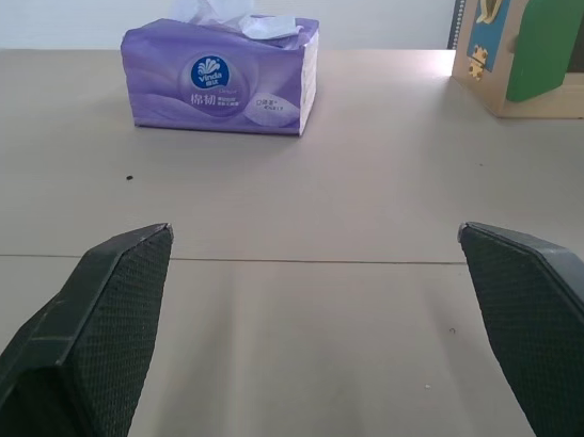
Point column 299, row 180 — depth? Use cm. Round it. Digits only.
24

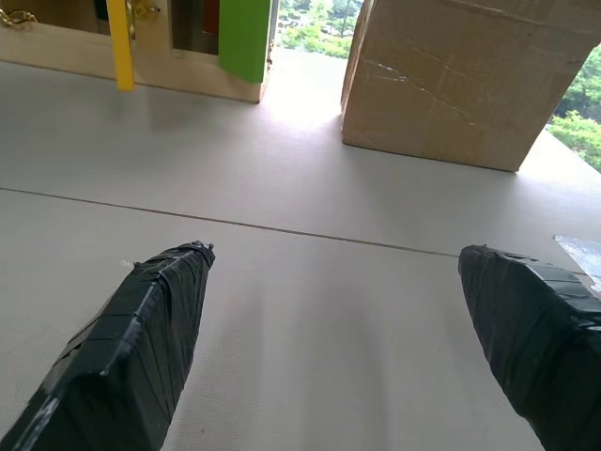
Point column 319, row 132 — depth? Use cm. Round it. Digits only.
32

